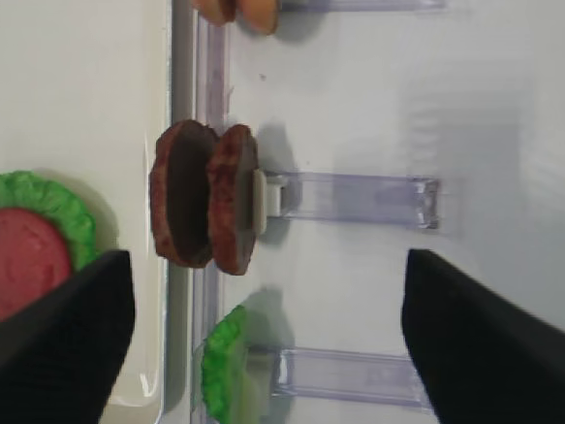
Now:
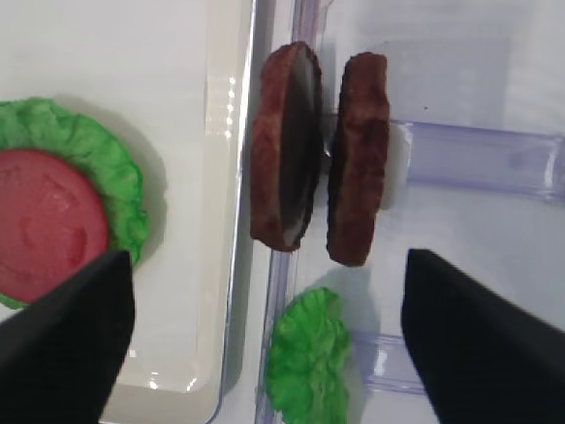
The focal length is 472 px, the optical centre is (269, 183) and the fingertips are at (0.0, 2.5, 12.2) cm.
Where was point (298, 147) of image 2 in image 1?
[191, 191]
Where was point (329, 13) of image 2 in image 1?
[231, 99]
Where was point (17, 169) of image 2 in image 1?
[4, 223]
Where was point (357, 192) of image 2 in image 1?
[216, 214]
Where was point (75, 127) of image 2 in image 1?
[46, 190]
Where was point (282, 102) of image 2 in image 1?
[166, 158]
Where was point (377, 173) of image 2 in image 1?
[228, 200]
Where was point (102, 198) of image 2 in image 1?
[66, 242]
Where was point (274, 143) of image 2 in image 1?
[161, 184]
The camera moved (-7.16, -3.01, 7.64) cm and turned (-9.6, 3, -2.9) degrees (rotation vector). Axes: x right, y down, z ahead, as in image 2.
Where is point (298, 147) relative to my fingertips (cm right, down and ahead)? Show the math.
Same point in image 1: (191, 191)
Lens distortion: small
Corrected for the turn = (191, 191) rotated by (9.6, -3, 2.9) degrees = (166, 106)
Parallax in x = 166 − 298 = -132 px
Pixels from centre = 166 − 269 = -103 px
Depth = (focal length × move right − pixels from centre × move ahead) / parallax = (472 × (-7.16) − (-103) × 7.64) / (-132) = (-3379.52 − (-786.92)) / (-132) = -2592.6 / (-132) = 19.6 cm
Right of the camera = (x − centre x) × depth / focal length = (298 − 269) × 19.6 / 472 = 1.2 cm
Down from the camera = (y − centre y) × depth / focal length = (147 − 183) × 19.6 / 472 = -1.5 cm
From the fingertips = (right, down, depth) − fingertips = (1.2, -1.5, 19.6) − (0.0, 2.5, 12.2) = (1.2, -4.0, 7.4) cm
Between the fingers? no
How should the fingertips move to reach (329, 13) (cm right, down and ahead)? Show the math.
Same point in image 1: (231, 99)
Lens distortion: small
Corrected for the turn = (231, 99) rotated by (9.6, -3, 2.9) degrees = (210, 11)
Parallax in x = 210 − 329 = -119 px
Pixels from centre = 210 − 269 = -59 px
Depth = (focal length × move right − pixels from centre × move ahead) / parallax = (472 × (-7.16) − (-59) × 7.64) / (-119) = (-3379.52 − (-450.76)) / (-119) = -2928.76 / (-119) = 24.6 cm
Right of the camera = (x − centre x) × depth / focal length = (329 − 269) × 24.6 / 472 = 3.1 cm
Down from the camera = (y − centre y) × depth / focal length = (13 − 183) × 24.6 / 472 = -8.9 cm
From the fingertips = (right, down, depth) − fingertips = (3.1, -8.9, 24.6) − (0.0, 2.5, 12.2) = (3.1, -11.4, 12.4) cm
Between the fingers? no
